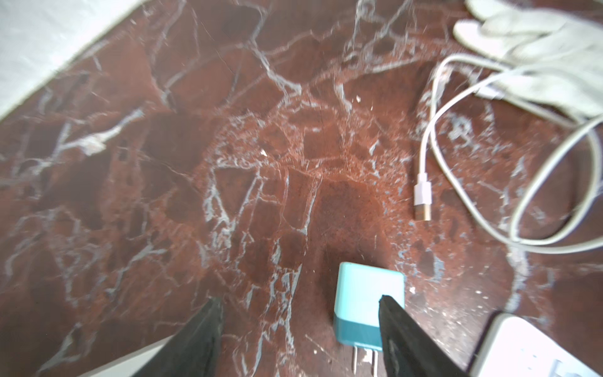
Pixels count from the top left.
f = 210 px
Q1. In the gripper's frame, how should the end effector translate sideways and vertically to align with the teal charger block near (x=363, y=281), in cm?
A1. 4.1 right, 2.4 down

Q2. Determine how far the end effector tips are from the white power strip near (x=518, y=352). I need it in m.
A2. 0.161

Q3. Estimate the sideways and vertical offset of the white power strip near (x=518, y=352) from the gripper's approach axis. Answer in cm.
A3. 14.5 right, 6.7 down

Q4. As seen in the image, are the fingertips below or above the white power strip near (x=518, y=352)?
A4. above

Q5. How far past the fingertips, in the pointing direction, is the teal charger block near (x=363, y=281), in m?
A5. 0.034

